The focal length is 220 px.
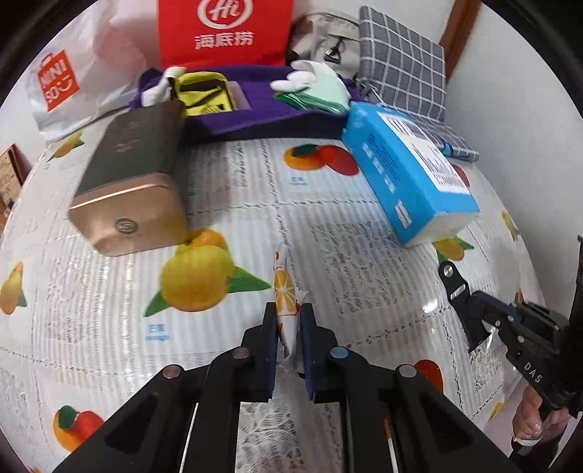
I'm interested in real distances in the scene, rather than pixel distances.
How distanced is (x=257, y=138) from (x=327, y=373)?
234 millimetres

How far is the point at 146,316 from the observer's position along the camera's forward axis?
123 millimetres

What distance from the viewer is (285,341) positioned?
0.100 meters

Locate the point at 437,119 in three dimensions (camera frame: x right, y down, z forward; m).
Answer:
(0.353, -0.315, 0.371)

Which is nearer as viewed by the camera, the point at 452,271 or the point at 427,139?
the point at 452,271

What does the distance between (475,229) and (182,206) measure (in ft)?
1.093

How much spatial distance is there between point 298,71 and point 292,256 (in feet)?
0.944

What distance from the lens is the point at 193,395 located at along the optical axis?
0.197 feet

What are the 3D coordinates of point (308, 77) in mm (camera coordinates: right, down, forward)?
(29, -252, 248)

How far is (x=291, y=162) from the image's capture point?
212mm

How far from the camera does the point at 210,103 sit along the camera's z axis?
20.9 cm

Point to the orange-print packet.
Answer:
[285, 291]

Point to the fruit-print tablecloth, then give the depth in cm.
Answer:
(328, 203), 19.3 cm

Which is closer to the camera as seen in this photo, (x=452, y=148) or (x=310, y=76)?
(x=310, y=76)

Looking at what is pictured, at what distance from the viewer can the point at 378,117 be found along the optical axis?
18.5cm

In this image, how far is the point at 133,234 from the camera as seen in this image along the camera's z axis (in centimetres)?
12.7

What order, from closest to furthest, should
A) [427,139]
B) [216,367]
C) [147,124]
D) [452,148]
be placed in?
[216,367] < [147,124] < [427,139] < [452,148]

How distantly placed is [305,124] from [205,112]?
110mm

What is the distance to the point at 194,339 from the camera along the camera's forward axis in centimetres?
12.3
